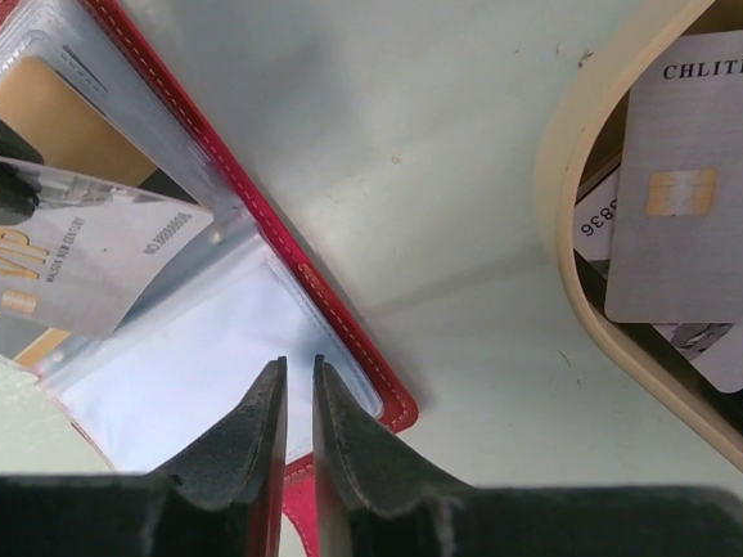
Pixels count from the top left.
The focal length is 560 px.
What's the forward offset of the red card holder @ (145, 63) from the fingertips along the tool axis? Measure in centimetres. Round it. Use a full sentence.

The approach depth from the fingertips to the red card holder @ (145, 63) is about 6 cm.

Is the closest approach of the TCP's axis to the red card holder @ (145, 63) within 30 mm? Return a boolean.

False

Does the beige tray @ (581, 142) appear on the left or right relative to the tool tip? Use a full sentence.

To bring the tool in line with the beige tray @ (581, 142), nudge it right.

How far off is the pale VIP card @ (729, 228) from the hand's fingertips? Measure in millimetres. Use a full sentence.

From the end effector fingertips to the pale VIP card @ (729, 228) it is 99 mm.

